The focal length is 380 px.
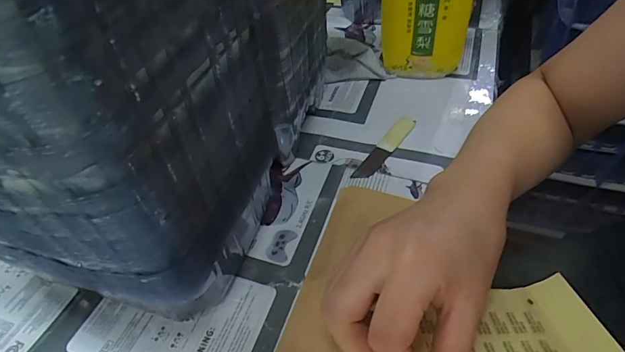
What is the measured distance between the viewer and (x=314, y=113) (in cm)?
44.1

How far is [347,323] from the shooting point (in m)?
0.194

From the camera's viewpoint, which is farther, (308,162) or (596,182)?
(596,182)

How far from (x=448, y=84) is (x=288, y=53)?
0.240m

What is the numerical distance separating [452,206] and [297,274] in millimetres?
141

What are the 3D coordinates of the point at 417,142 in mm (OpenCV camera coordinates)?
(108, -34, 392)

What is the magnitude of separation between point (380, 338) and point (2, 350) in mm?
278

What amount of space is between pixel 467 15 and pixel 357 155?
0.195 m

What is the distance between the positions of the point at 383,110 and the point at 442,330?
0.929 ft

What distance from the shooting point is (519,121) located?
29.9 cm

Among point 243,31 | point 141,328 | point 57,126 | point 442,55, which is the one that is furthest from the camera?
point 442,55

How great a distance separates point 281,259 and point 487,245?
0.166 meters

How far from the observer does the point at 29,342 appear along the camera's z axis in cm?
27.8

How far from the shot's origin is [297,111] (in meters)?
0.352

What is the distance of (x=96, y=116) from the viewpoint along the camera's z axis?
14.1 cm

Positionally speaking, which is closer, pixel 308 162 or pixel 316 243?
pixel 316 243

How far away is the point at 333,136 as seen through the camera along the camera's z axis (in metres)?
0.414

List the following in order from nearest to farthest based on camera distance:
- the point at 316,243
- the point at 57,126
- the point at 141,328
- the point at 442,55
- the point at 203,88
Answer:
the point at 57,126
the point at 203,88
the point at 141,328
the point at 316,243
the point at 442,55

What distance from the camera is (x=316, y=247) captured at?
32.0 centimetres

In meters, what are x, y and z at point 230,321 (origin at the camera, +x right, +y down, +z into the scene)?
(-0.061, 0.108, 0.281)

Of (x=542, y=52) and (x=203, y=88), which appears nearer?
(x=203, y=88)

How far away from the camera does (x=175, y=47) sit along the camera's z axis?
0.536ft

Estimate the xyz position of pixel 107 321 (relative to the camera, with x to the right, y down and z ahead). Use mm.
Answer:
(-156, 110, 288)
